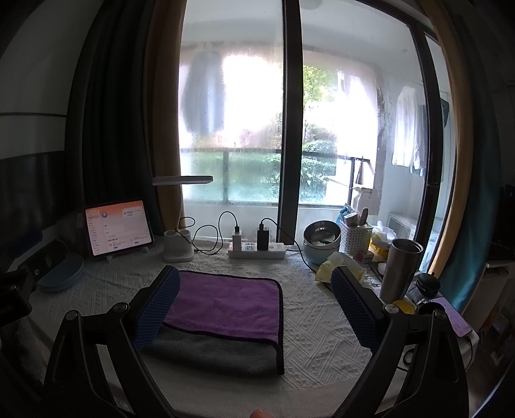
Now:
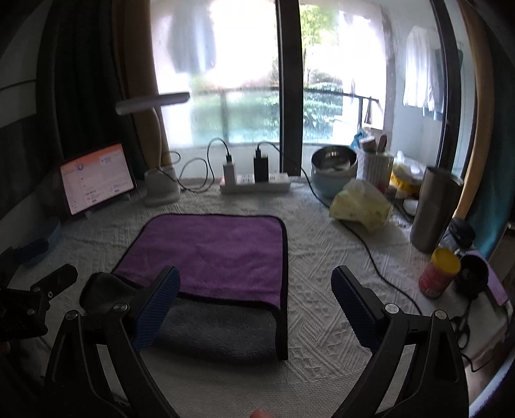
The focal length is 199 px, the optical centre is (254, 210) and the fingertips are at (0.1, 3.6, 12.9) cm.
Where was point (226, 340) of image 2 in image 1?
[242, 362]
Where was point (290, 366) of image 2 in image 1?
[285, 379]
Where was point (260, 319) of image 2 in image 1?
[264, 349]
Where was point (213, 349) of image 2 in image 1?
[234, 368]
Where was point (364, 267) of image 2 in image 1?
[339, 317]
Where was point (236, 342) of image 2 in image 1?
[249, 363]
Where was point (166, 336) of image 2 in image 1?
[200, 360]
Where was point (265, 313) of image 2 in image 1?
[267, 346]
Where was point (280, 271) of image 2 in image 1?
[277, 319]
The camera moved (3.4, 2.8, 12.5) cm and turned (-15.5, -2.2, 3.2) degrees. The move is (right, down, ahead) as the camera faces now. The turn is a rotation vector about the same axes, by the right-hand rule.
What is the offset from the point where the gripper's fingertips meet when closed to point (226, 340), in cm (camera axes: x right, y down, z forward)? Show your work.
In image 1: (242, 362)
Lens distortion: too large to triangulate
Depth by eye ≈ 18.0 cm
Right of the camera ≈ -3.1 cm
Down from the camera ≈ 14.1 cm
Offset = (right, down, depth) − fingertips = (-3.1, 14.1, 18.0) − (0.1, 3.6, 12.9) = (-3.2, 10.5, 5.1) cm
Between the fingers? no
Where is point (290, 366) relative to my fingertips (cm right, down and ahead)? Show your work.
In image 1: (285, 379)
Lens distortion: too large to triangulate
Depth by eye ≈ 16.1 cm
Right of the camera ≈ 3.8 cm
Down from the camera ≈ 16.7 cm
Offset = (right, down, depth) − fingertips = (3.8, 16.7, 16.1) − (0.1, 3.6, 12.9) = (3.7, 13.1, 3.2) cm
Between the fingers? no
